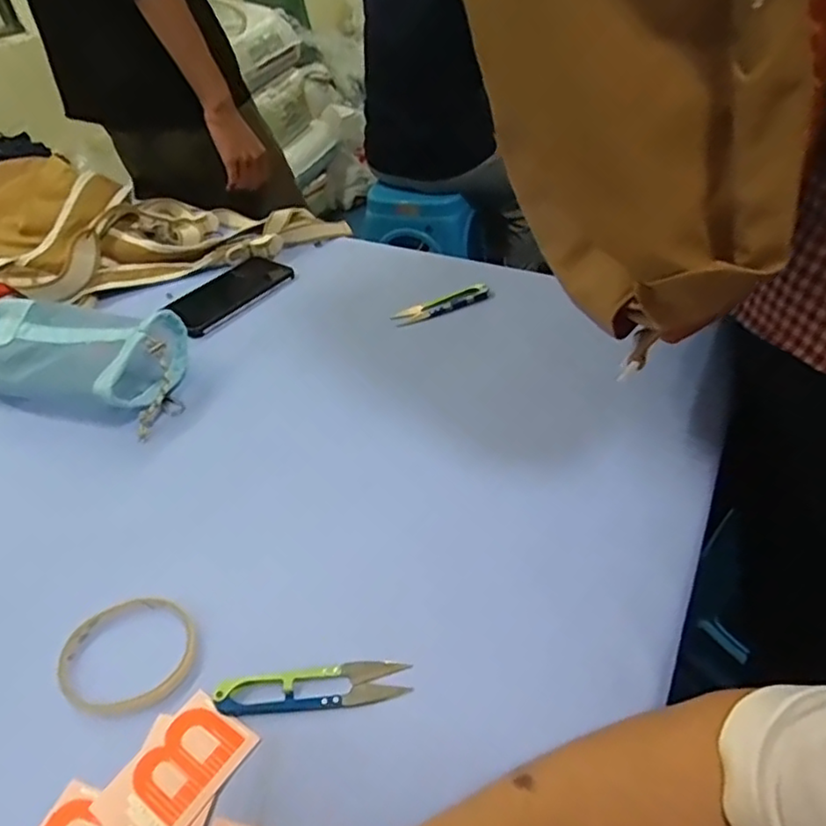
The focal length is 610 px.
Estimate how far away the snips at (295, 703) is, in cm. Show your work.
Edge pixels: (214, 692), (410, 667)
Actual size ≈ 12.3 cm
Size in the image = √((410 − 214)² + (692 − 667)²) = 198 px
Depth = focal length × actual size / size in the image = 610 × 12.3 / 198 = 37.9 cm
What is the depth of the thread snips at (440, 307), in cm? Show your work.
Edge pixels: (394, 321), (489, 289)
Actual size ≈ 11.5 cm
Size in the image = √((489 − 394)² + (321 − 289)²) = 100 px
Depth = focal length × actual size / size in the image = 610 × 11.5 / 100 = 70.2 cm
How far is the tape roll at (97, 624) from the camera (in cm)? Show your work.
Edge pixels: (58, 658), (196, 658)
Actual size ≈ 9.2 cm
Size in the image = 196 − 58 = 138 px
Depth = focal length × actual size / size in the image = 610 × 9.2 / 138 = 40.7 cm
